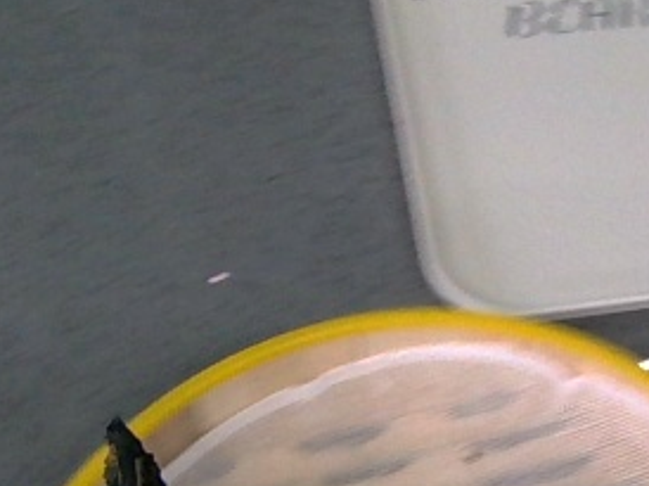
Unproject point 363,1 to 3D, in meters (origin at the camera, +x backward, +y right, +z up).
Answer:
(-0.521, 0.022, 0.130)

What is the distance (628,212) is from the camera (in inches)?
15.46

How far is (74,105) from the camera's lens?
0.476m

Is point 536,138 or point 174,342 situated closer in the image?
point 174,342

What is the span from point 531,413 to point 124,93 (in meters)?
0.274

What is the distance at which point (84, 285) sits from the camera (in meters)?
0.394

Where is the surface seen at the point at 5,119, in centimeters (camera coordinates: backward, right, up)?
(-47.3, -14.7, 5.7)

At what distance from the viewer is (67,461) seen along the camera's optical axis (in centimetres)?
34.0

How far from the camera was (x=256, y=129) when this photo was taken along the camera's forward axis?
0.449 meters

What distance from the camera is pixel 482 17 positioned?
500 mm

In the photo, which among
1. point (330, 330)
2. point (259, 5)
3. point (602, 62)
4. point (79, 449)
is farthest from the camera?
point (259, 5)

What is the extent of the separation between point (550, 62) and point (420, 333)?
0.227 metres

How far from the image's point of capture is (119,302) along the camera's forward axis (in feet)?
1.264

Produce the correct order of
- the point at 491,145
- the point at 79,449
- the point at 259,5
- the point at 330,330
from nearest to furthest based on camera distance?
the point at 330,330 → the point at 79,449 → the point at 491,145 → the point at 259,5

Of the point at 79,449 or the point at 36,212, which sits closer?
the point at 79,449

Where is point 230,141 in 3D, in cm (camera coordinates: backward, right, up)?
(-44.5, -4.1, 4.6)

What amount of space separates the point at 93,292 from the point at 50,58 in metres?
0.168

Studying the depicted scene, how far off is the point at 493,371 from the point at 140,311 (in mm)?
152

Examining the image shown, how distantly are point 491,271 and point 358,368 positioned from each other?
10.4 centimetres

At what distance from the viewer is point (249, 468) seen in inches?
11.47

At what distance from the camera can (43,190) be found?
0.436 meters

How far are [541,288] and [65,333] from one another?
0.607 ft

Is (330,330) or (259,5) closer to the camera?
(330,330)
